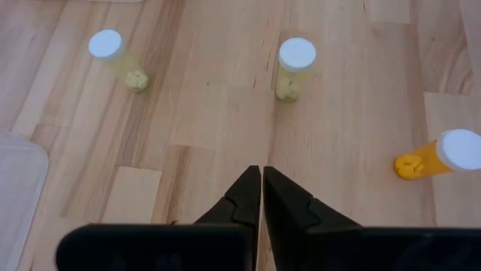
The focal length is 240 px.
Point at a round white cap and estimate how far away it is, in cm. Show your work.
Location: (106, 44)
Edges: (91, 53), (121, 38)
Span in pixels = sqrt((121 - 91)^2 + (53 - 38)^2) = 34 px
True span: about 2.6 cm
Depth = focal length * true span / span in pixels = 240 * 2.6 / 34 = 18.4 cm
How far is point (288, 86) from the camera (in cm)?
21.0
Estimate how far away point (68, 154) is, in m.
0.229
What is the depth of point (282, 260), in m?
0.077
